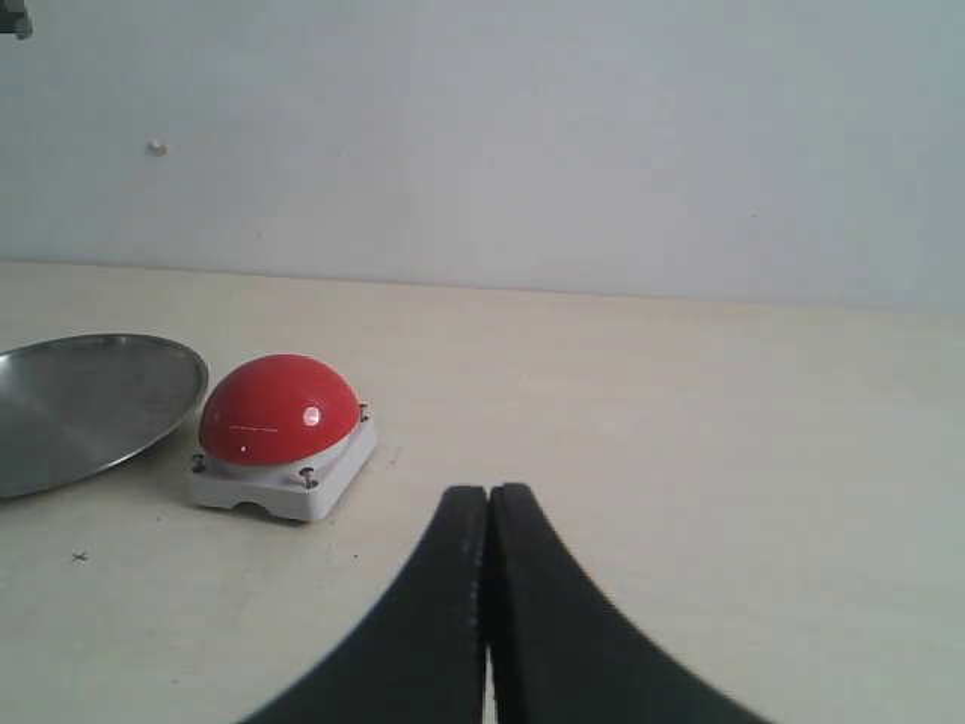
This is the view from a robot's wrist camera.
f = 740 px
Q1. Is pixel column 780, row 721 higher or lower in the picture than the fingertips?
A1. lower

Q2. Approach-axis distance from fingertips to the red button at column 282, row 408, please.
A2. about 10.6 inches

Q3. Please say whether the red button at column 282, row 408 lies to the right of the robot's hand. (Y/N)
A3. N

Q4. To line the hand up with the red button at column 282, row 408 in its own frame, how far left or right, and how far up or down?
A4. left 4.2 inches, then down 4.2 inches

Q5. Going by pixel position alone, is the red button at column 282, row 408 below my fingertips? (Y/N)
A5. N

